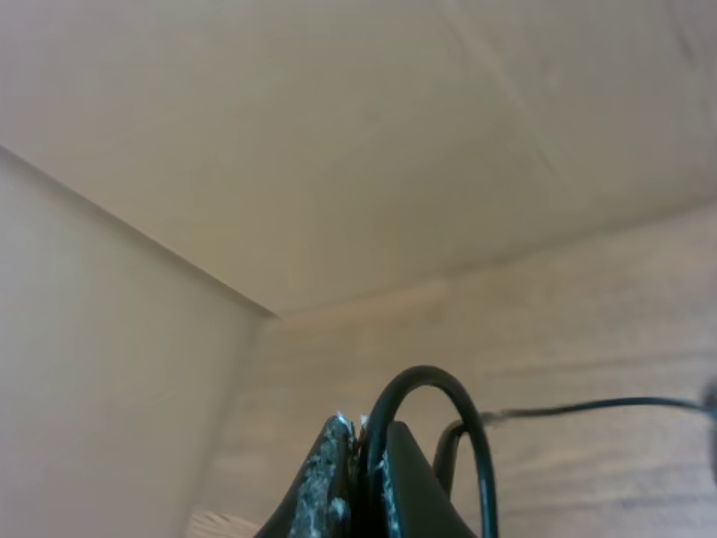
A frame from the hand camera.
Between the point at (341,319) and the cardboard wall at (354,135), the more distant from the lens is the point at (341,319).
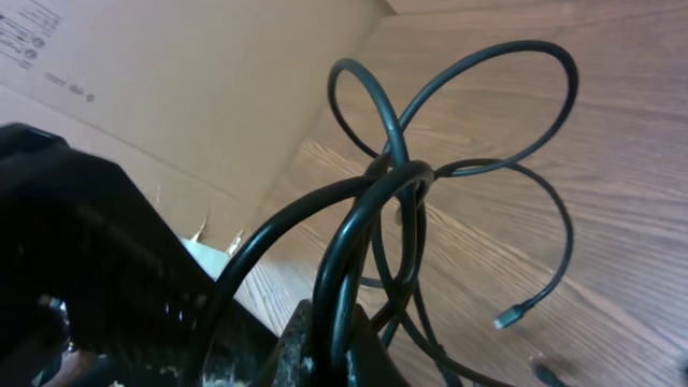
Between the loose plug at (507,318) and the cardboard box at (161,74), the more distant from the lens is the cardboard box.
